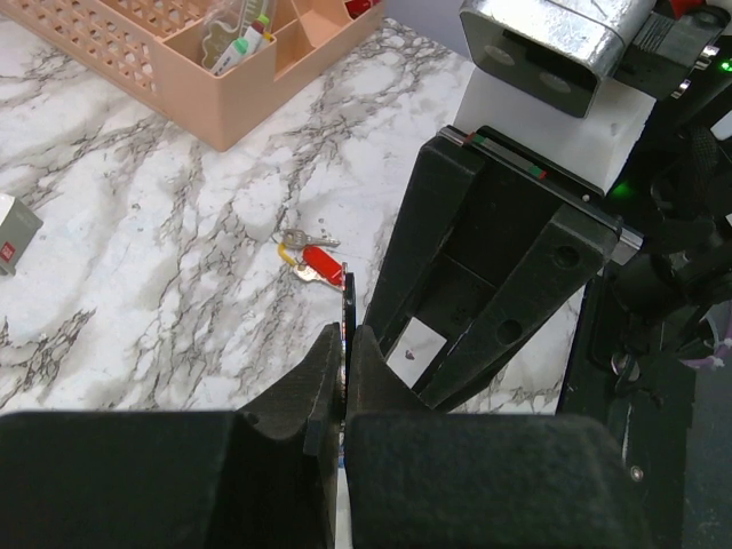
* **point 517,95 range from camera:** 0.146 meters
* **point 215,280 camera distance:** 0.381 meters
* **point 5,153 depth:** 0.392 meters
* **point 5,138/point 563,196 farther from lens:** Point 5,138
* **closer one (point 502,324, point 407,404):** Point 407,404
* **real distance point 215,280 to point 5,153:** 0.222 meters
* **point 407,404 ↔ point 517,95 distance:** 0.112 meters
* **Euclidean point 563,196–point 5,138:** 0.477 meters
